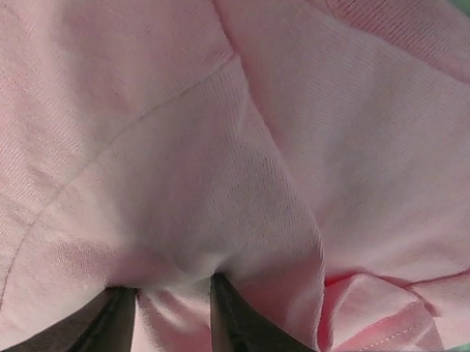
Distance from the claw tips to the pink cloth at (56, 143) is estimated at 2.7 in.
